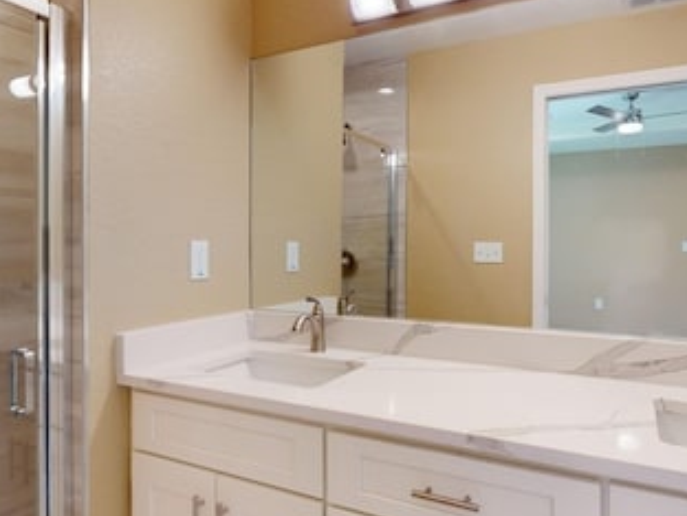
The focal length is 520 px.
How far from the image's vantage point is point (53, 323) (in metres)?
1.37

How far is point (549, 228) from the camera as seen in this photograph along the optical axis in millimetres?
1495

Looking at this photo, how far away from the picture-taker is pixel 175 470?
1346 millimetres

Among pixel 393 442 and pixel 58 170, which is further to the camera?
pixel 58 170

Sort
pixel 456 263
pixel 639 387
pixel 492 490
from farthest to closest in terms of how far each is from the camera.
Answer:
1. pixel 456 263
2. pixel 639 387
3. pixel 492 490

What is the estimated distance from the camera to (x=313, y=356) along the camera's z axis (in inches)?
64.7

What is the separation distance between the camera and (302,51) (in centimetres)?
183

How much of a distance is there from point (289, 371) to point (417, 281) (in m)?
0.50

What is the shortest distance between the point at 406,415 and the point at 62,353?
0.92 m

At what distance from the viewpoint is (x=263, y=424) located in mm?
1211

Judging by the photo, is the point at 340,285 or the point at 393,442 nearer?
the point at 393,442

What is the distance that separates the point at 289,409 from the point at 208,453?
29 cm

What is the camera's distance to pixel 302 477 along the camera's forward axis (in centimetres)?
116

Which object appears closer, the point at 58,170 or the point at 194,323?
the point at 58,170

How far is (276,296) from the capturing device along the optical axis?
190 centimetres

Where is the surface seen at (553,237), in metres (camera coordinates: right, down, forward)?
(0.61, -0.06, 1.49)

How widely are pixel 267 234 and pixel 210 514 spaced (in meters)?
0.94

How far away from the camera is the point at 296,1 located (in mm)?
1819

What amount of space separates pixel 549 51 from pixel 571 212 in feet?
1.54

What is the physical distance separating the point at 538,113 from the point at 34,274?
4.96 ft

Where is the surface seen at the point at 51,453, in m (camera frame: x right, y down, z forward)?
(-0.77, 0.52, 1.39)

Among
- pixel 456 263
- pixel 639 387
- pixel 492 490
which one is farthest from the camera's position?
pixel 456 263

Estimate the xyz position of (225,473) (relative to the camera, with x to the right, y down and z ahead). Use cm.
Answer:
(-28, 51, 126)
